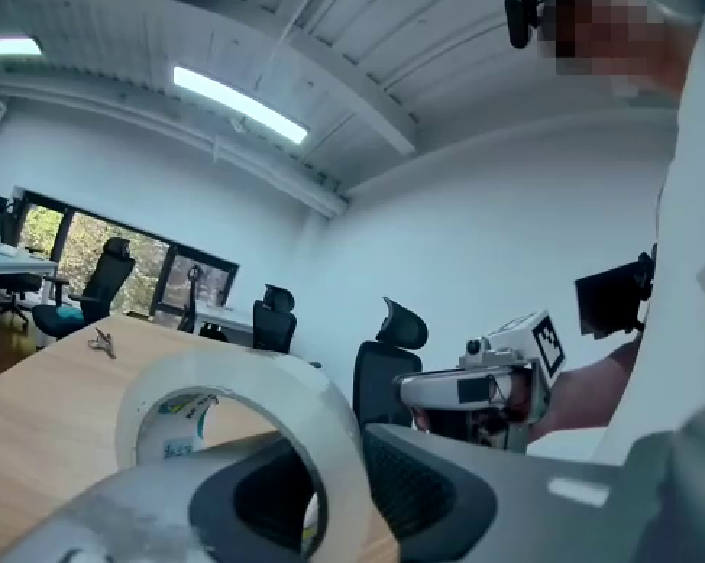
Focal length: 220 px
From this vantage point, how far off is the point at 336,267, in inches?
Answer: About 89.8 in.
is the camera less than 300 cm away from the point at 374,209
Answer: Yes.
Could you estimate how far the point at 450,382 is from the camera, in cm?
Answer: About 14.4 cm.
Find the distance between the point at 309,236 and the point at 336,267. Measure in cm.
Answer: About 77.5 cm.
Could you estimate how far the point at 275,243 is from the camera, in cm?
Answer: About 290.9 cm.
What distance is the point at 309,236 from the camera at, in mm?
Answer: About 2791 mm.
